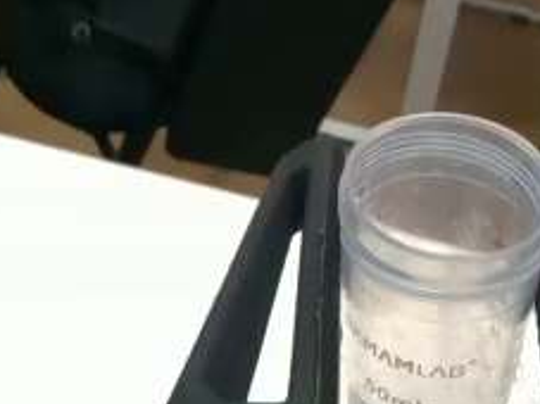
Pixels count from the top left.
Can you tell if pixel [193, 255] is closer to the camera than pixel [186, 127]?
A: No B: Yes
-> B
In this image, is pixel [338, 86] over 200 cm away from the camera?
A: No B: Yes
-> A
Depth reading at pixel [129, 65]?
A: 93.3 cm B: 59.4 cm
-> A
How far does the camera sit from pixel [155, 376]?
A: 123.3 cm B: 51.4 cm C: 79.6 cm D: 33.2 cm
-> D
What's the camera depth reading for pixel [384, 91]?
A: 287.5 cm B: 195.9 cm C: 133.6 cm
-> B
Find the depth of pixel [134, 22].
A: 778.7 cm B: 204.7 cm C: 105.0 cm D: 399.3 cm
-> C
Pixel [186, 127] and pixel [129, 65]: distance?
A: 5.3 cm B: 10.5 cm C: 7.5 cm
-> B
